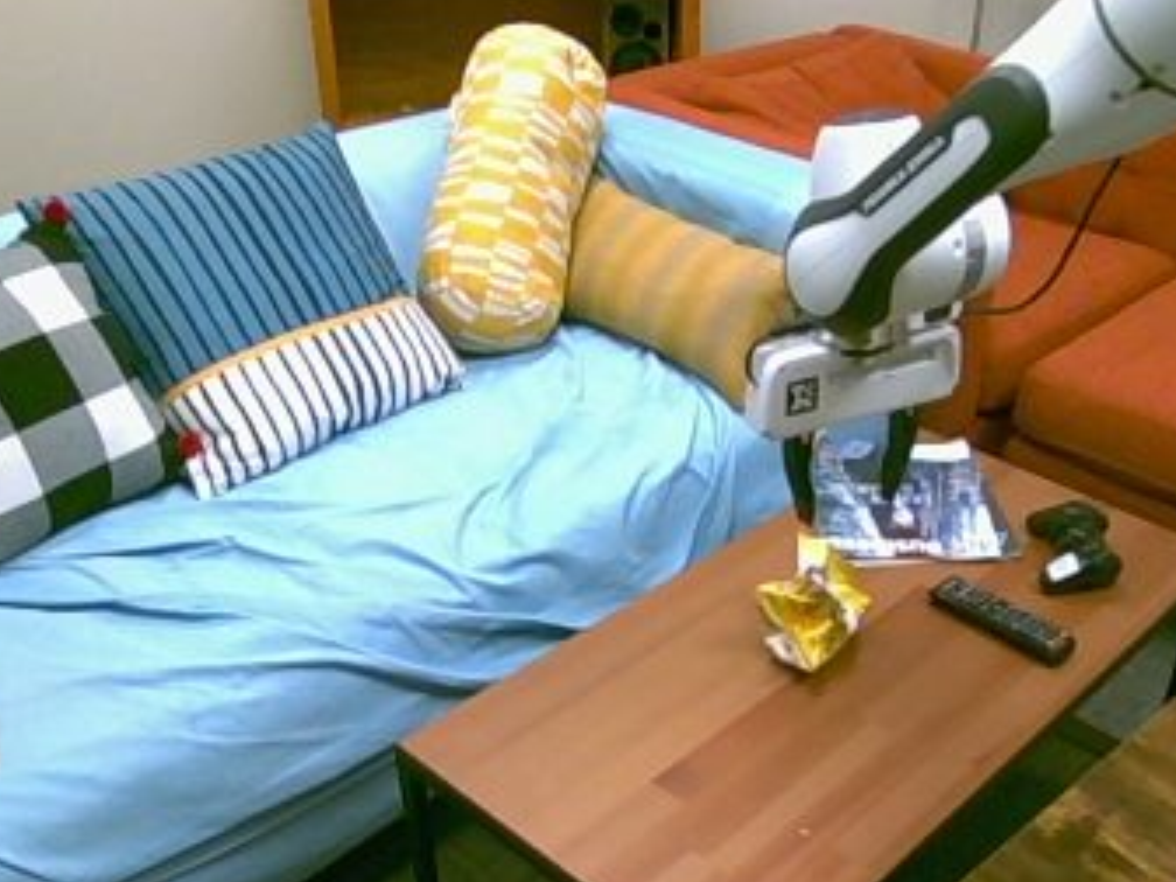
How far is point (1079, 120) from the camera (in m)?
0.815
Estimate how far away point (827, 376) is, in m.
1.138
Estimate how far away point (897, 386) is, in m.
1.176
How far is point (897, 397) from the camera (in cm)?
118.1
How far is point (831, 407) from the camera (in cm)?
115.2
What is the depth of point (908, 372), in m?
1.174
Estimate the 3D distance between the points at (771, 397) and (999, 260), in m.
0.209
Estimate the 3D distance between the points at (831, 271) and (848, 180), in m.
0.127
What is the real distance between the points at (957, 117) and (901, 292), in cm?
14.4
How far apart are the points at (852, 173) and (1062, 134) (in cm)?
24.0
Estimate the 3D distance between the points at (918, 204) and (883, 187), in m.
0.029
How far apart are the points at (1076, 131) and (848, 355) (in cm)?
33.4
